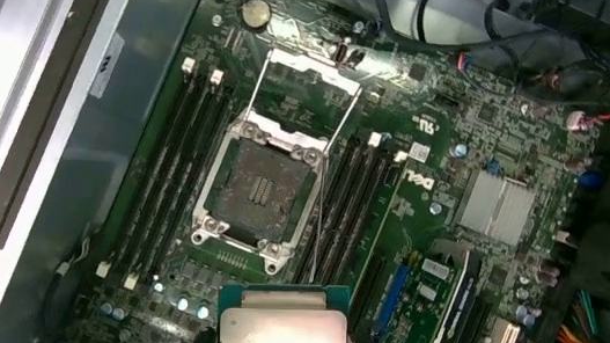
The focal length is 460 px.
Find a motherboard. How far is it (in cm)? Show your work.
Position in the image: (316, 153)
Opposite edges: (132, 160), (533, 328)
Size in the image = √((533 - 132)² + (328 - 160)²) = 435 px
Actual size ≈ 30.7 cm
Distance = focal length · actual size / size in the image = 460 · 30.7 / 435 = 32.5 cm
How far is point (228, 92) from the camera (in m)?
0.319
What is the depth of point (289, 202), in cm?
32.2
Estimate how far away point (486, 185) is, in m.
0.318
